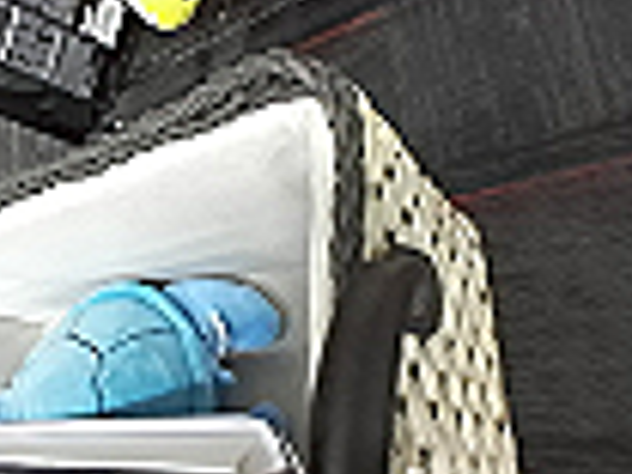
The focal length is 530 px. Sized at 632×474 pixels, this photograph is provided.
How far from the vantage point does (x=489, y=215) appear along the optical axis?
2.161 feet

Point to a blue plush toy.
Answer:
(124, 355)

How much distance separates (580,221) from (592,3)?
248mm

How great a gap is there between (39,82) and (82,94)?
0.175ft

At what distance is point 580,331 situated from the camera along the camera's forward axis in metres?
0.60

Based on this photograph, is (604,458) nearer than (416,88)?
Yes

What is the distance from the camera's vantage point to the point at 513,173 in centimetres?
65.6

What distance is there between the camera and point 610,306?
0.59 metres

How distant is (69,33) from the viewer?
61.6 centimetres

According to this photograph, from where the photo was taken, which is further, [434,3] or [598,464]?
[434,3]

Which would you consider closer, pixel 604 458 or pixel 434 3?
pixel 604 458

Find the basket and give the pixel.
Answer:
(185, 209)

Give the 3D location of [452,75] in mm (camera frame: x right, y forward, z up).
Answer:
(168, 710, 203)

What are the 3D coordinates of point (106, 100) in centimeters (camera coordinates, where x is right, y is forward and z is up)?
(-27.5, 66.5, 18.1)

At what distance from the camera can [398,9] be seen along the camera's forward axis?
0.76 metres

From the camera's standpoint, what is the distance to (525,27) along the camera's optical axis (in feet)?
2.23

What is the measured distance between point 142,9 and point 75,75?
4.70 inches

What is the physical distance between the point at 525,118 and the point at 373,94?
0.19 metres

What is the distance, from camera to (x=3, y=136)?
46.09 inches
